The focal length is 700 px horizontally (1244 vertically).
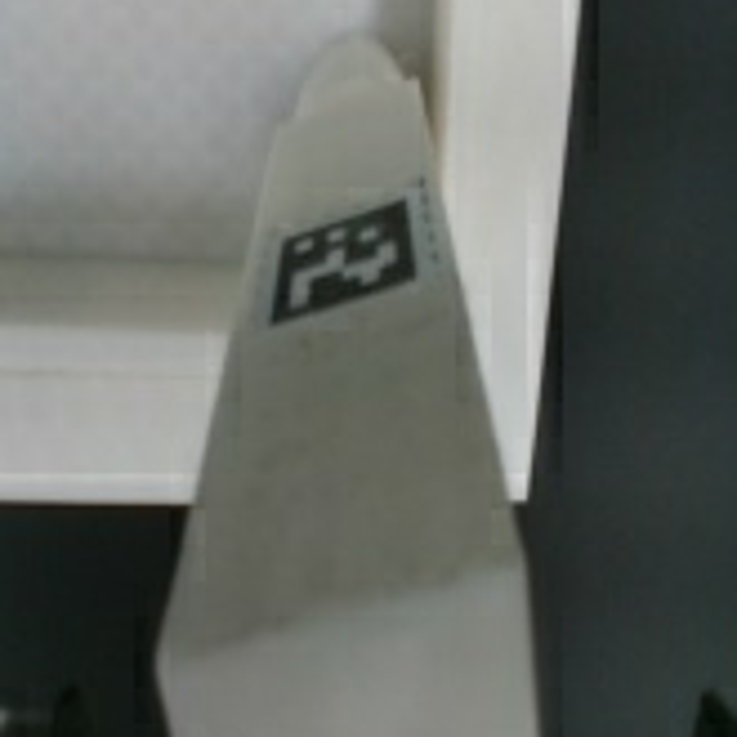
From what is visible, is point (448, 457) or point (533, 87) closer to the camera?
point (448, 457)

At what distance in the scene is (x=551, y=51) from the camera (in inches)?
6.20

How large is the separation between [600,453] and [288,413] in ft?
0.534

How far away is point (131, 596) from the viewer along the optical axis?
8.79 inches

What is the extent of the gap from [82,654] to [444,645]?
7.88 inches

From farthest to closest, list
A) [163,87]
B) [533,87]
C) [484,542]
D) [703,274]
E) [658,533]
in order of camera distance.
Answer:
[658,533], [703,274], [163,87], [533,87], [484,542]

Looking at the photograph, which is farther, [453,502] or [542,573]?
[542,573]

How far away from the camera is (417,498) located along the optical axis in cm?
6.5

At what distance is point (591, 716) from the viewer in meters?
0.247

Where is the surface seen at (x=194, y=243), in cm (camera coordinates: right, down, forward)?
(-4.8, -1.9, 19.4)

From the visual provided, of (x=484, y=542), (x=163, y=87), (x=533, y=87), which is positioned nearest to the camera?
(x=484, y=542)

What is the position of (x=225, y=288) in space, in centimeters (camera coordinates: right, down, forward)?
(-3.8, -1.2, 18.6)

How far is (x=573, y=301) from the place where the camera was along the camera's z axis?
0.207 m

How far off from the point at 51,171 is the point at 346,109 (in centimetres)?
8.6

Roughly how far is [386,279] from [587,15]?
0.115 metres

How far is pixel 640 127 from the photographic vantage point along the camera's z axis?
7.65 inches

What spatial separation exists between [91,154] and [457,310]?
134 millimetres

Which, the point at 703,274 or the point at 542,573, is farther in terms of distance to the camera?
the point at 542,573

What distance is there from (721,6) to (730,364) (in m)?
0.061

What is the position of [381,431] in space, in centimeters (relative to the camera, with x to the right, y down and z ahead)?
(0.1, 0.4, 7.3)

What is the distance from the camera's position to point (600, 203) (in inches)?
7.85

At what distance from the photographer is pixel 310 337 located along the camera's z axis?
0.294 ft

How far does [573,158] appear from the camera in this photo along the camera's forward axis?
0.642ft
